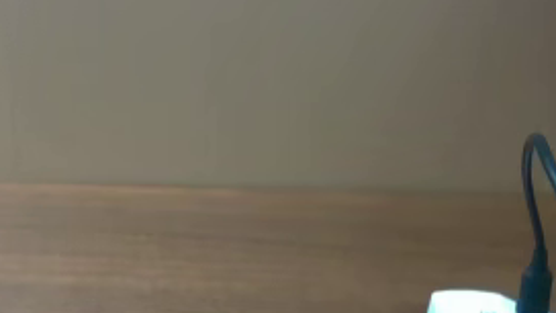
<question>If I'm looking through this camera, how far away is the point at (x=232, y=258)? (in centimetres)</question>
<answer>51.6 centimeters</answer>
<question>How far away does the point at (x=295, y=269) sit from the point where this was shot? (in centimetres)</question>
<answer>50.5 centimeters</answer>
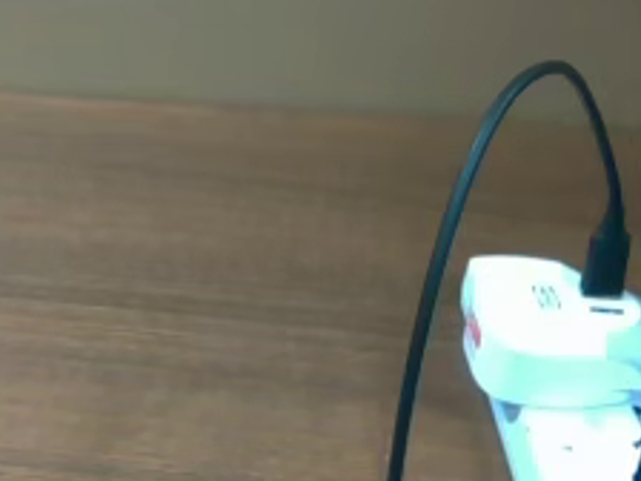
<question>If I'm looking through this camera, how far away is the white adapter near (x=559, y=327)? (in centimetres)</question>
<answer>35.9 centimeters</answer>
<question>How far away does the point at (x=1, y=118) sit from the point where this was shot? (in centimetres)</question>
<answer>58.1 centimeters</answer>
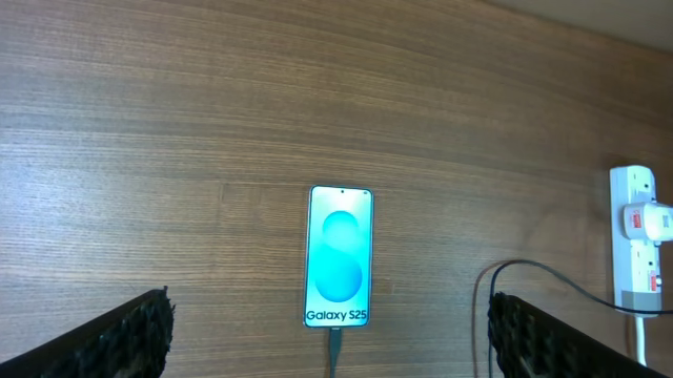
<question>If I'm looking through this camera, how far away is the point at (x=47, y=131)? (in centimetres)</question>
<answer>30.8 centimeters</answer>
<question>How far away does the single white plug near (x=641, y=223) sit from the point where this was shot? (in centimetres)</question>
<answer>43.5 centimeters</answer>
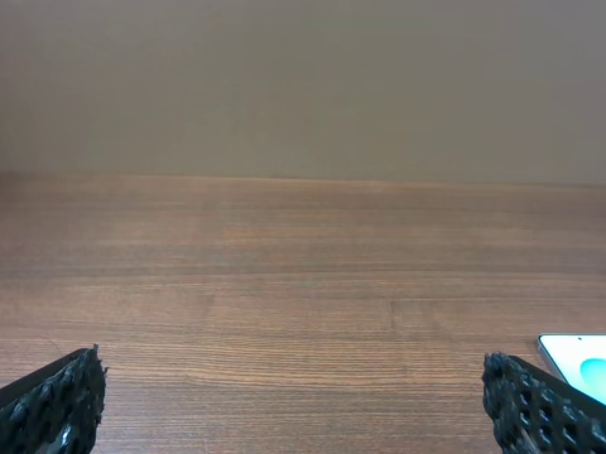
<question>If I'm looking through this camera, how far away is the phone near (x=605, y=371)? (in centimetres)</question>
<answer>30.5 centimeters</answer>
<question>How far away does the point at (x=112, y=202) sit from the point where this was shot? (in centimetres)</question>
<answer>54.5 centimeters</answer>
